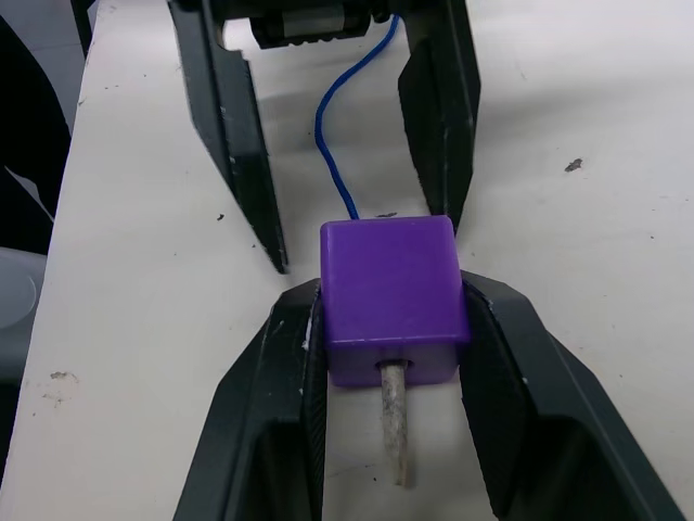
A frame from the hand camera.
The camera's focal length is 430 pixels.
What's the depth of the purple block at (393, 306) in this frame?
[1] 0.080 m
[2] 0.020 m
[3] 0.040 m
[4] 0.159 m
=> [1]
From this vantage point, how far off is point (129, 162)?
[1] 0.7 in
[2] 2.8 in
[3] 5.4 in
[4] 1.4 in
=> [3]
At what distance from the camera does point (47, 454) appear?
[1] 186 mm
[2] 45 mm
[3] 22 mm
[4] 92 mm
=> [4]
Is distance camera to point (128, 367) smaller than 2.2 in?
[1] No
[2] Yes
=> [1]
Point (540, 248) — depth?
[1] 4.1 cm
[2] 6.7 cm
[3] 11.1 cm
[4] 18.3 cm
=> [3]
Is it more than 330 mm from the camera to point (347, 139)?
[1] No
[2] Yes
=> [1]
